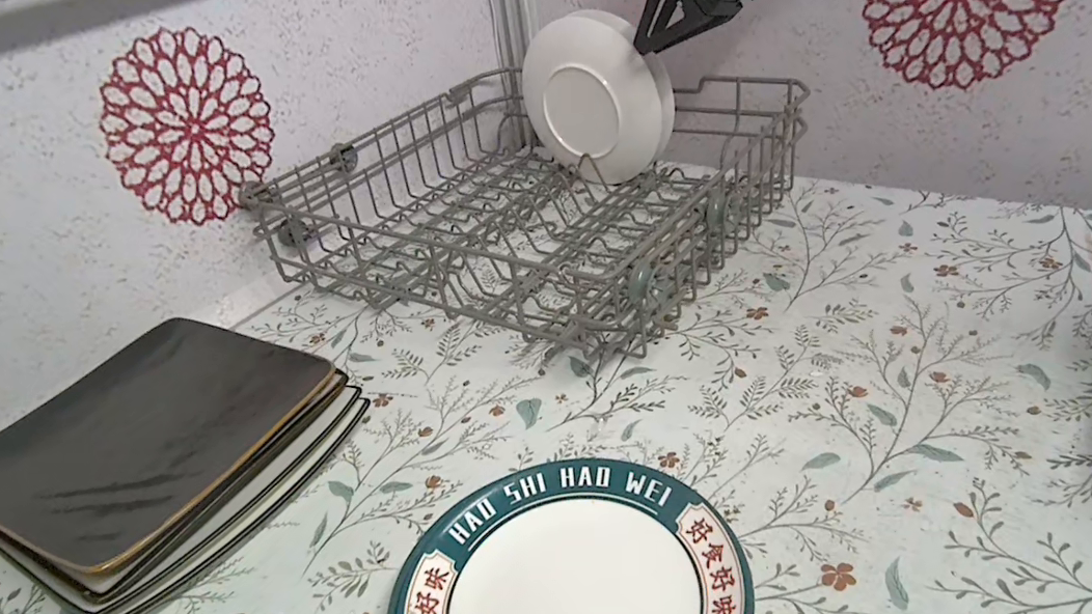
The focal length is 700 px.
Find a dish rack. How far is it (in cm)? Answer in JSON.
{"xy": [439, 213], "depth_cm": 83.1}
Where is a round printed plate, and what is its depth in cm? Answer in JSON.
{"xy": [570, 611], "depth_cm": 37.1}
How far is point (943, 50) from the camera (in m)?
0.685
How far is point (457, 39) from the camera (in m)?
0.916
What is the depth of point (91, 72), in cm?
60.4
